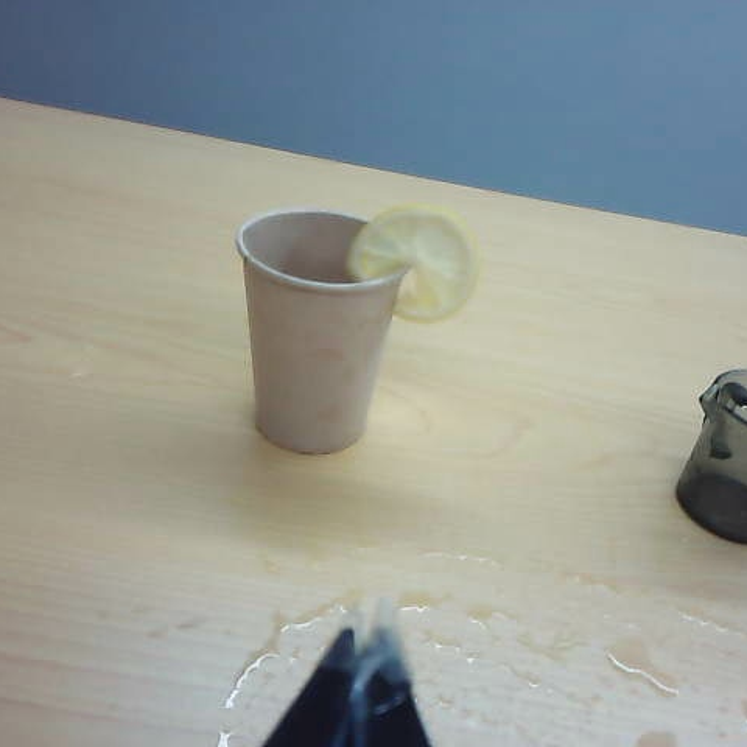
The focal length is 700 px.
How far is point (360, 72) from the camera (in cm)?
64.8
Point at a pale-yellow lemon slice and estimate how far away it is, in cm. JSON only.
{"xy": [414, 259], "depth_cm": 29.0}
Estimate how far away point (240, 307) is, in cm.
42.8
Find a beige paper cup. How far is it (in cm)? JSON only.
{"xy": [312, 333], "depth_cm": 28.4}
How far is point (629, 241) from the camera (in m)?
0.636
